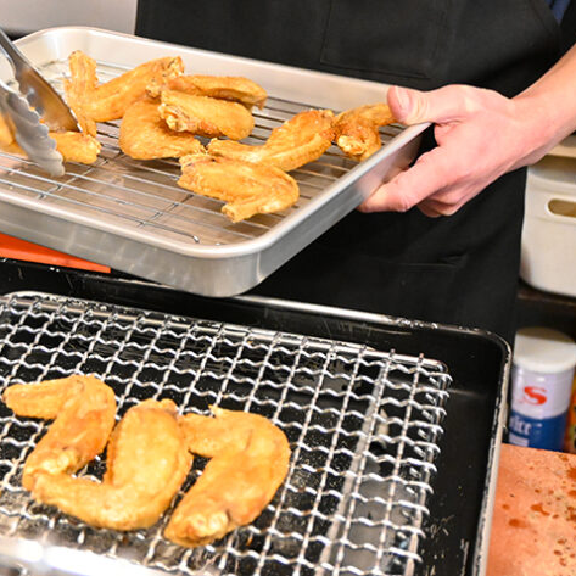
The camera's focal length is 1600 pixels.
1. I'd like to know the width of the seasoning shaker bottle at [541, 387]. Spell it out.
Sixty-one millimetres
2. Tell me how long the seasoning shaker bottle at [541, 387] is, end to end. Spell it out.
One hundred twenty millimetres
3. Who is nearer to the camera, the stainless steel tray at [115, 183] or the seasoning shaker bottle at [541, 387]?
The stainless steel tray
4. Depth to the metal tongs at [22, 94], please. Spell it out.
One thousand sixty-nine millimetres
